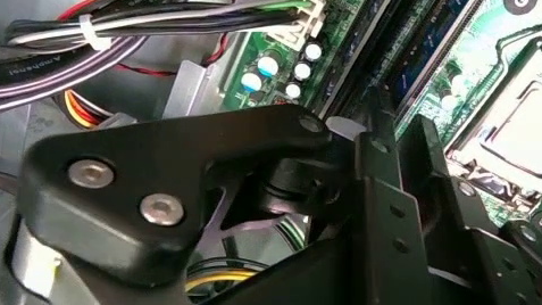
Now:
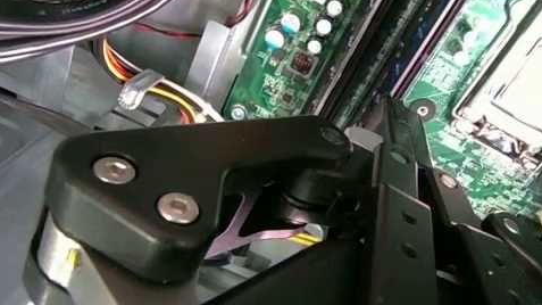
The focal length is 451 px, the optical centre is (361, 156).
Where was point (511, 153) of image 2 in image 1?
[504, 195]
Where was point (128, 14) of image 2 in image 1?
[84, 71]
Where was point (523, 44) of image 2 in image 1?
[515, 87]
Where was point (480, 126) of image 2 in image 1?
[470, 169]
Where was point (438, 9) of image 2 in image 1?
[422, 56]
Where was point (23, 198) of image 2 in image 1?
out of view
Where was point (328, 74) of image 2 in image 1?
hidden
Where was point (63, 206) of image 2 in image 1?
on the gripper
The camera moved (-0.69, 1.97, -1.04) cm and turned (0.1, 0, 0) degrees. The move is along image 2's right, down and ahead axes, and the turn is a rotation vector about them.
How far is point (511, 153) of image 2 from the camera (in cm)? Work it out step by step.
Same point in image 1: (504, 195)
Lens distortion: small
Corrected for the turn = (504, 195) rotated by (-0.1, 0, 0) degrees = (504, 196)
Shift in y = 196 - 153 = 43 px
Pixels from centre = 196 - 156 = 40 px
Depth = (focal length * move down - pixels from centre * move ahead) / shift = (451 * 1.97 - 40 * (-1.04)) / 43 = (888.47 - (-41.6)) / 43 = 930.07 / 43 = 21.6 cm
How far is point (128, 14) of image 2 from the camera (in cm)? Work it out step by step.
Same point in image 1: (84, 71)
Lens distortion: small
Corrected for the turn = (84, 71) rotated by (-0.1, 0, 0) degrees = (84, 72)
Shift in y = 72 - 14 = 58 px
Pixels from centre = 72 - 156 = -84 px
Depth = (focal length * move down - pixels from centre * move ahead) / shift = (451 * 1.97 - (-84) * (-1.04)) / 58 = (888.47 - 87.36) / 58 = 801.11 / 58 = 13.8 cm
